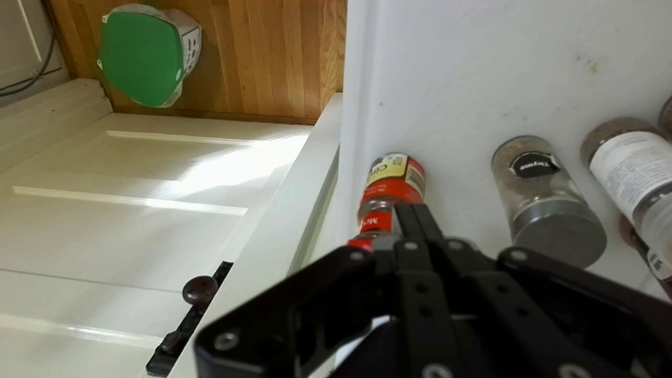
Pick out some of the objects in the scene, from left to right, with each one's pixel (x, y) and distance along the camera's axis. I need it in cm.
1. white door: [25, 33], 128.8 cm
2. white door: [103, 230], 86.6 cm
3. green lidded container: [146, 53], 111.6 cm
4. dark brown door knob: [198, 292], 62.2 cm
5. spice jar with white label: [547, 214], 19.8 cm
6. spice jar with white label: [631, 159], 21.9 cm

